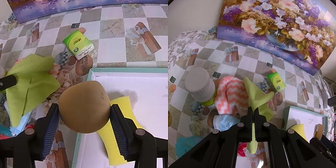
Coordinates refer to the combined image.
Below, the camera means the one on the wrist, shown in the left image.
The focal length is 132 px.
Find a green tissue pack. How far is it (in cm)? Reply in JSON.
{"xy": [78, 44], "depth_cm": 28.5}
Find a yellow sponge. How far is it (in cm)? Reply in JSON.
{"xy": [114, 152], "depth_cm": 15.7}
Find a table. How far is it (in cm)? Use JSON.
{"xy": [164, 32], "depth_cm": 25.7}
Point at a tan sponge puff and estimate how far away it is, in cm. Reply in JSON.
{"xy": [83, 106], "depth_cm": 10.9}
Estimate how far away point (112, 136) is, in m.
0.169
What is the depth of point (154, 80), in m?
0.216
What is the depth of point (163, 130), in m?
0.172
